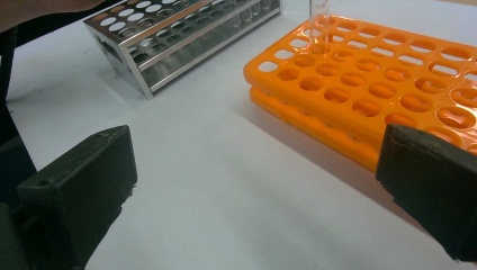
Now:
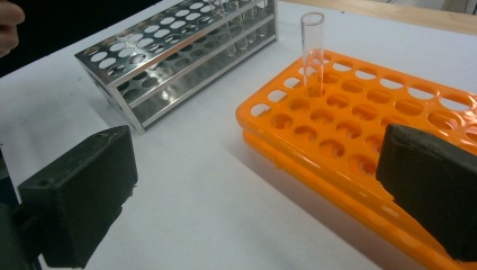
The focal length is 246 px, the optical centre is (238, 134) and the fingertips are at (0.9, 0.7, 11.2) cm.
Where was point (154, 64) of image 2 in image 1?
[163, 28]
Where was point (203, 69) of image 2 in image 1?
[207, 41]
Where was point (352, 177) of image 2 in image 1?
[356, 117]
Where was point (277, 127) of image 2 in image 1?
[284, 80]
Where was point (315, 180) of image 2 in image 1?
[319, 128]
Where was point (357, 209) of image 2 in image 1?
[360, 152]
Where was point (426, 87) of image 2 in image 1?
[428, 42]
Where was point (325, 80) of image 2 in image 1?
[330, 39]
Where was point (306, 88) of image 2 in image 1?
[311, 47]
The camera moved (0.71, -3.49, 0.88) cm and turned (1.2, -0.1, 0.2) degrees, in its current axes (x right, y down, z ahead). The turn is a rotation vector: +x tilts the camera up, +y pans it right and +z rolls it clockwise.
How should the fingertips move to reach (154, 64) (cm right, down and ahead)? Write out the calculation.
Match in image 1: (163, 28)
Lens distortion: small
Corrected for the turn = (163, 28) rotated by (-1.2, 0.1, -0.2) degrees = (164, 34)
Shift in y = 34 - 64 = -30 px
Pixels from centre = 34 - 134 = -100 px
Depth = (focal length × move down - pixels from centre × move ahead) / shift = (246 × (-3.49) - (-100) × 0.88) / (-30) = (-858.54 - (-88)) / (-30) = -770.54 / (-30) = 25.7 cm
Right of the camera = (x - centre x) × depth / focal length = (154 - 238) × 25.7 / 246 = -8.8 cm
Down from the camera = (y - centre y) × depth / focal length = (64 - 134) × 25.7 / 246 = -7.3 cm
From the fingertips = (right, down, depth) - fingertips = (-8.8, -7.3, 25.7) - (0.9, 0.7, 11.2) = (-9.7, -8.0, 14.5) cm
Between the fingers? no
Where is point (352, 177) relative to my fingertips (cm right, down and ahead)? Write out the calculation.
Match in image 1: (356, 117)
Lens distortion: small
Corrected for the turn = (356, 117) rotated by (-1.2, 0.1, -0.2) degrees = (356, 122)
Shift in y = 122 - 177 = -55 px
Pixels from centre = 122 - 134 = -12 px
Depth = (focal length × move down - pixels from centre × move ahead) / shift = (246 × (-3.49) - (-12) × 0.88) / (-55) = (-858.54 - (-10.56)) / (-55) = -847.98 / (-55) = 15.4 cm
Right of the camera = (x - centre x) × depth / focal length = (352 - 238) × 15.4 / 246 = 7.1 cm
Down from the camera = (y - centre y) × depth / focal length = (177 - 134) × 15.4 / 246 = 2.7 cm
From the fingertips = (right, down, depth) - fingertips = (7.1, 2.7, 15.4) - (0.9, 0.7, 11.2) = (6.2, 2.0, 4.2) cm
Between the fingers? no
